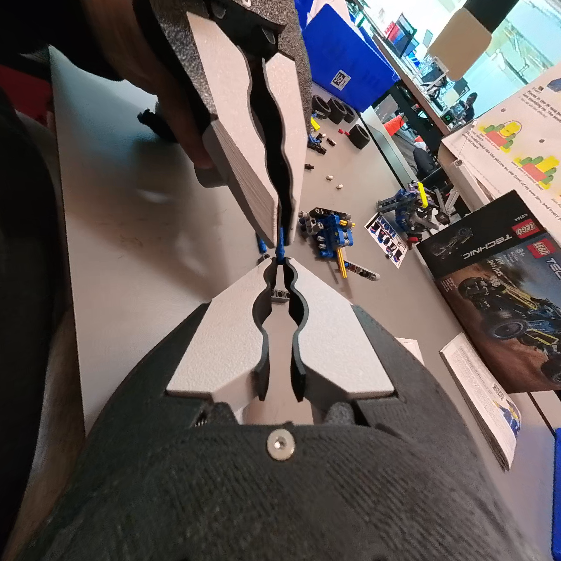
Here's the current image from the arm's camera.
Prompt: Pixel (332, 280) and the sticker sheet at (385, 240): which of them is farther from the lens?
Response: the sticker sheet at (385, 240)

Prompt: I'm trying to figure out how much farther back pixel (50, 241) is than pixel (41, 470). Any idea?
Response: approx. 0.032 metres

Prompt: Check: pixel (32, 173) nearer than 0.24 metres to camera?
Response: yes

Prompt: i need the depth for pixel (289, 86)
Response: approx. 0.130 metres

